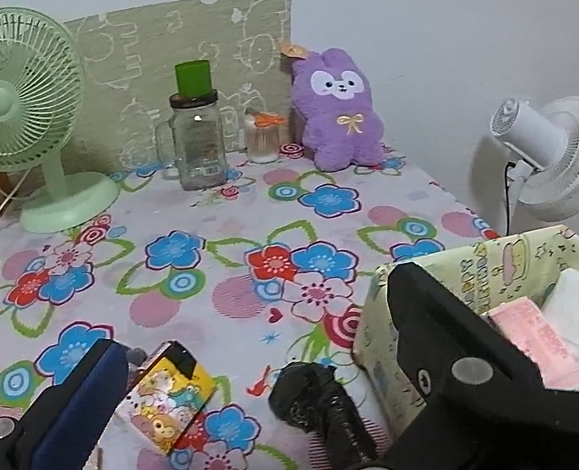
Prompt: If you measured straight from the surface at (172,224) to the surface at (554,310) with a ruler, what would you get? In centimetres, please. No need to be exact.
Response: 45 cm

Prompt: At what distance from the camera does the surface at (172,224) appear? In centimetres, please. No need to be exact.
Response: 52 cm

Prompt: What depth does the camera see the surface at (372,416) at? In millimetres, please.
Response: 277 mm

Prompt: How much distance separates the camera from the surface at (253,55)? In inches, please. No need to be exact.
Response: 26 in

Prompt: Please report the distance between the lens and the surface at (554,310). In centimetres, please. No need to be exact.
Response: 27 cm

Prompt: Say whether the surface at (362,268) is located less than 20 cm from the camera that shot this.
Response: No

